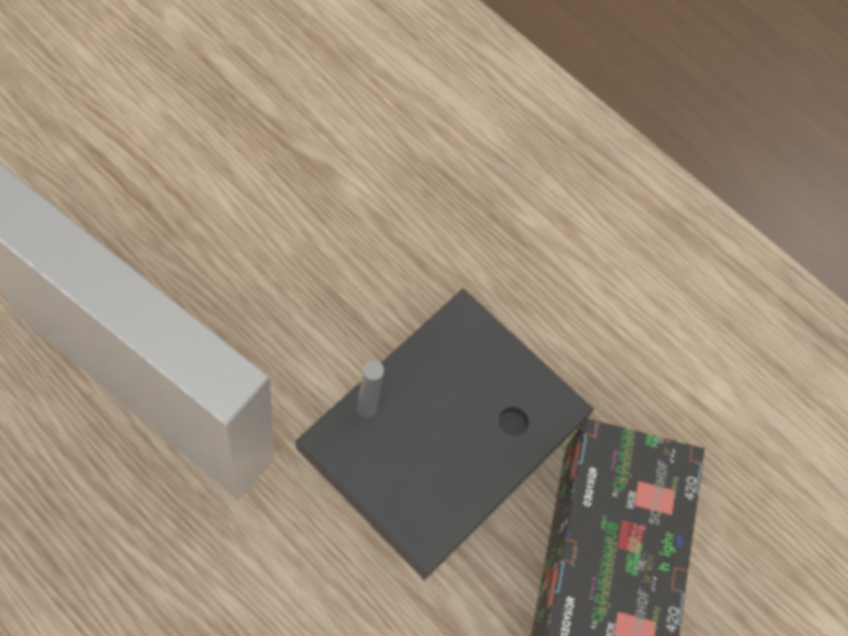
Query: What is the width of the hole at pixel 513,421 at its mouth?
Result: 0.6 inches
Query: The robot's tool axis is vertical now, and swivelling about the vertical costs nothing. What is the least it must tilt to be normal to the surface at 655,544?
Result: 0°
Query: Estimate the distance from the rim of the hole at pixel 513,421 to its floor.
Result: 0.3 inches
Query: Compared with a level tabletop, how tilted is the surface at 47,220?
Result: 0°
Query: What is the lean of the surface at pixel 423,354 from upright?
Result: 90°
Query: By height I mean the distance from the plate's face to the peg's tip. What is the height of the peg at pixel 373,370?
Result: 2.1 inches
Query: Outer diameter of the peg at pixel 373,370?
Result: 0.4 inches
